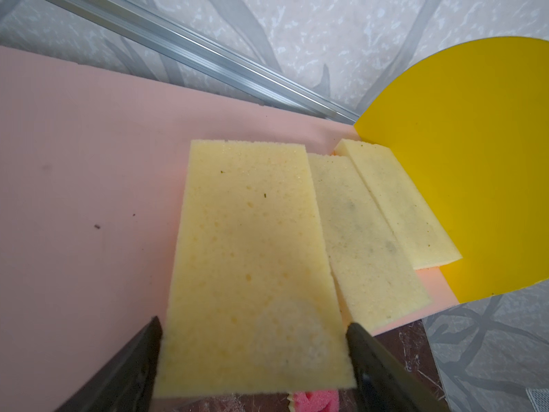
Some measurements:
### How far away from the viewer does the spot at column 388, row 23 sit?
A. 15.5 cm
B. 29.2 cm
B

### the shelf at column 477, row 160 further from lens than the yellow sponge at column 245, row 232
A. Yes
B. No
A

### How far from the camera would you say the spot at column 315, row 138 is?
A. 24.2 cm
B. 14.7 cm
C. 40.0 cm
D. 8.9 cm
A

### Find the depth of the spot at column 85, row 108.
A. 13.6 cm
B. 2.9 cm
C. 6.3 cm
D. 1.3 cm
A

